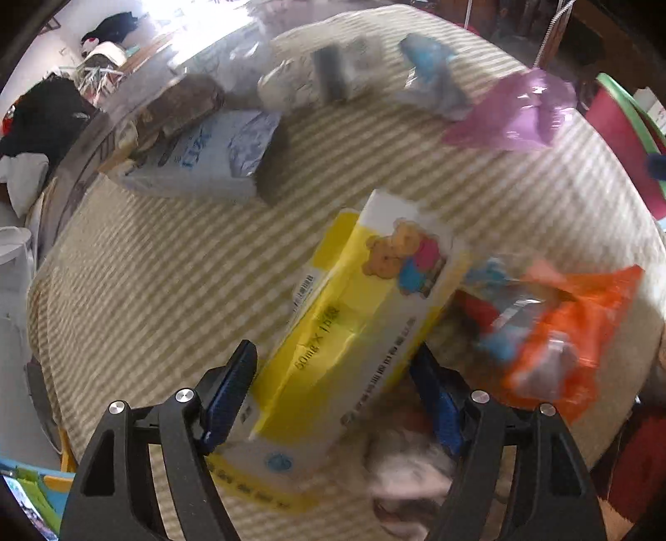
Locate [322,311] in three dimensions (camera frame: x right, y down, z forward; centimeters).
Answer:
(-0.3, 1.0, 8.5)

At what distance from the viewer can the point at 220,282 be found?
14.1cm

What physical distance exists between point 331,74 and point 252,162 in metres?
0.08

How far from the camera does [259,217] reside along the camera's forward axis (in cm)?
14.5

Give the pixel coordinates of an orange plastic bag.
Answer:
[562, 333]

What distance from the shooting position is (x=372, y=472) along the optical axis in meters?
0.11

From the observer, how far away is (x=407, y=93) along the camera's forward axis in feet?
0.42

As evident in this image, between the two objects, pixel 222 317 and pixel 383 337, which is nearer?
pixel 383 337

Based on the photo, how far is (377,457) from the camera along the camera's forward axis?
0.11 meters

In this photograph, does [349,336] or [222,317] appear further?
[222,317]

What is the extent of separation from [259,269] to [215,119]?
0.10 m

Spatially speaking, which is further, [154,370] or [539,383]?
[154,370]

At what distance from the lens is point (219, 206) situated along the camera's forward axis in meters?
0.15

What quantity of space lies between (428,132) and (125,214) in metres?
0.25

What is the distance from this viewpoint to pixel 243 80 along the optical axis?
0.401 ft

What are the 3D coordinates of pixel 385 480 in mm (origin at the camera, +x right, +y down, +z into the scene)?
(29, 112, 110)

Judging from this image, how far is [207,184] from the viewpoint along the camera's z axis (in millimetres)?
126

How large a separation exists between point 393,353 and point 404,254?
0.04 meters
